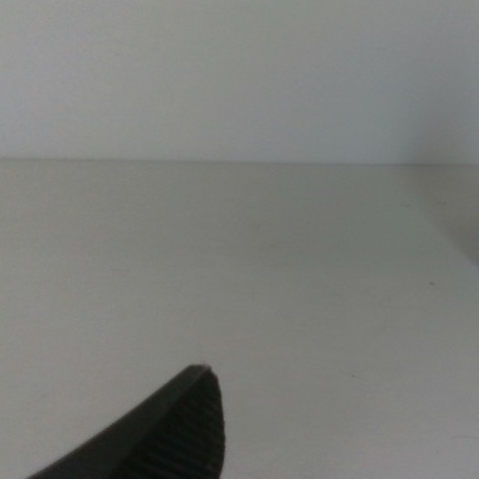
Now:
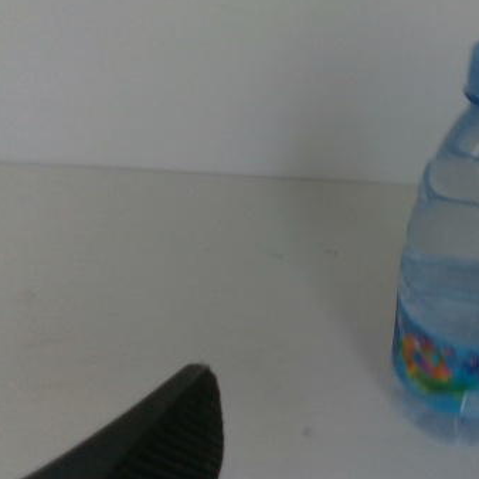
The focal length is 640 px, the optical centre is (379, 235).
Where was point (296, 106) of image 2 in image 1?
[415, 110]
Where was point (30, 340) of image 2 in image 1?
[259, 244]
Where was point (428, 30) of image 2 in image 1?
out of view
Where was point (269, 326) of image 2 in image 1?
[403, 238]
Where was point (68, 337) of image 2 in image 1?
[281, 242]
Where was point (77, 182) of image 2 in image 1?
[268, 168]
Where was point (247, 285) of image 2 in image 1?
[386, 219]
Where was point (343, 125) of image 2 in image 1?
[448, 122]
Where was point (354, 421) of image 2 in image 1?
[460, 280]
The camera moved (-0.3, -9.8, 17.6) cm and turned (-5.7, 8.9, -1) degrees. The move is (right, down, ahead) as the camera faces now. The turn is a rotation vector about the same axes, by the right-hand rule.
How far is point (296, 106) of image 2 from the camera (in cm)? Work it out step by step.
In image 1: (415, 110)
Lens distortion: small
With the camera's turn undone = (415, 110) rotated by (5.7, -8.9, 1) degrees = (318, 42)
Shift in y = 42 − 106 = -64 px
Pixels from centre = 42 − 235 = -193 px
Depth = (focal length × move down − pixels from centre × move ahead) / shift = (640 × (-9.8) − (-193) × 17.6) / (-64) = (-6272 − (-3396.8)) / (-64) = -2875.2 / (-64) = 44.9 cm
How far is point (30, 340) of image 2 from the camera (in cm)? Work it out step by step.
In image 1: (259, 244)
Lens distortion: small
With the camera's turn undone = (259, 244) rotated by (5.7, -8.9, 1) degrees = (152, 176)
Shift in y = 176 − 340 = -164 px
Pixels from centre = 176 − 235 = -59 px
Depth = (focal length × move down − pixels from centre × move ahead) / shift = (640 × (-9.8) − (-59) × 17.6) / (-164) = (-6272 − (-1038.4)) / (-164) = -5233.6 / (-164) = 31.9 cm
